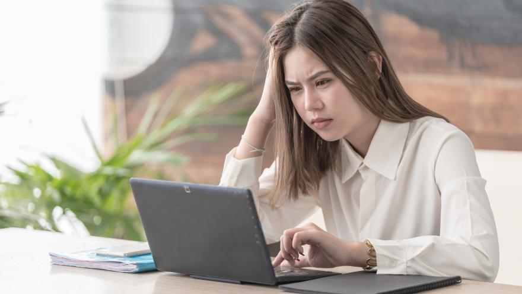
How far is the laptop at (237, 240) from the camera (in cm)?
235.0
